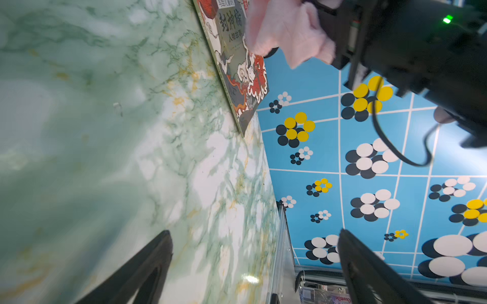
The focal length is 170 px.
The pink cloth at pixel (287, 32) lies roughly 17.5 cm from the fingertips.
